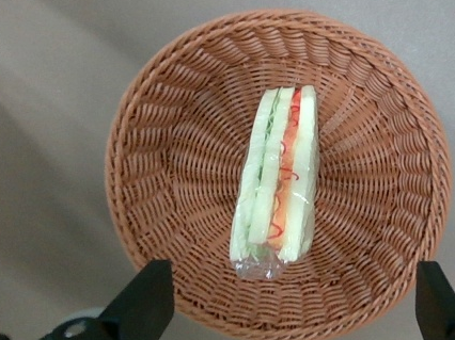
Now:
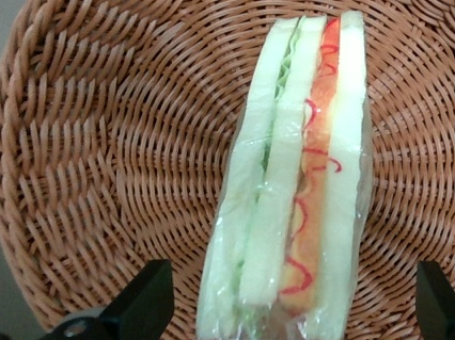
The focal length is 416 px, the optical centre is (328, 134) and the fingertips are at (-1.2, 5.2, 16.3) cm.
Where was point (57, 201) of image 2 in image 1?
[142, 200]
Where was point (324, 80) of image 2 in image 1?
[290, 129]
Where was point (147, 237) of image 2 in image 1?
[193, 221]
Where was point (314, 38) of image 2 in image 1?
[287, 103]
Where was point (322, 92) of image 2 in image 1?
[289, 137]
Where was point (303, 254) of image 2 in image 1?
[278, 220]
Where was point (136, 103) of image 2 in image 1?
[184, 139]
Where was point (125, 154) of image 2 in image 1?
[178, 170]
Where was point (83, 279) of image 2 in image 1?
[158, 246]
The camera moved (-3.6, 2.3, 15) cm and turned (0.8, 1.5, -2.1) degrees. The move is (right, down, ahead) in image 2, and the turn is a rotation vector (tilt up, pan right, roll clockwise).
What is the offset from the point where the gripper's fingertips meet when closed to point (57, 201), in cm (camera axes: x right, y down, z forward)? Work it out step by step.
Match in image 1: (142, 200)
Lens distortion: small
Without the rotation = (142, 200) rotated by (-0.8, -1.5, 2.1) degrees = (126, 200)
Shift in x = 126 − 57 = 69 px
Pixels from centre = 126 − 328 = -202 px
Depth = (focal length × move right − pixels from centre × move ahead) / shift = (416 × (-3.6) − (-202) × 15) / 69 = (-1497.6 − (-3030)) / 69 = 1532.4 / 69 = 22.2 cm
Right of the camera ≈ -14.7 cm
Down from the camera ≈ 3.6 cm
Offset = (right, down, depth) − fingertips = (-14.7, 3.6, 22.2) − (-1.2, 5.2, 16.3) = (-13.5, -1.6, 5.9) cm
Between the fingers? no
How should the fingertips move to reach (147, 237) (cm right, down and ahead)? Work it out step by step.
Match in image 1: (193, 221)
Lens distortion: small
Without the rotation = (193, 221) rotated by (-0.8, -1.5, 2.1) degrees = (177, 223)
Shift in x = 177 − 147 = 30 px
Pixels from centre = 177 − 328 = -151 px
Depth = (focal length × move right − pixels from centre × move ahead) / shift = (416 × (-3.6) − (-151) × 15) / 30 = (-1497.6 − (-2265)) / 30 = 767.4 / 30 = 25.6 cm
Right of the camera = (x − centre x) × depth / focal length = (147 − 328) × 25.6 / 416 = -11.1 cm
Down from the camera = (y − centre y) × depth / focal length = (237 − 134) × 25.6 / 416 = 6.3 cm
Offset = (right, down, depth) − fingertips = (-11.1, 6.3, 25.6) − (-1.2, 5.2, 16.3) = (-9.9, 1.1, 9.3) cm
Between the fingers? no
